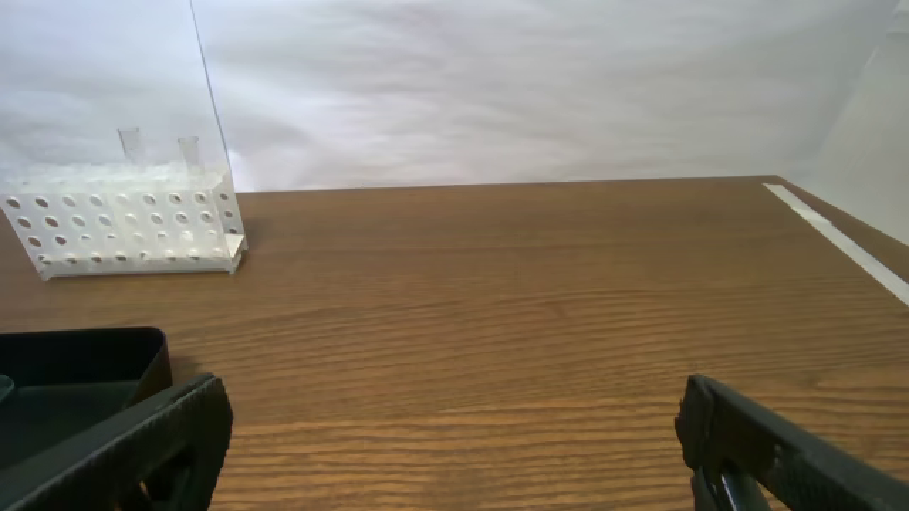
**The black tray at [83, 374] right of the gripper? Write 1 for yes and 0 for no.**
0

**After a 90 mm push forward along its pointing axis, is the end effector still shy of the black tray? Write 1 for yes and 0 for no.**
1

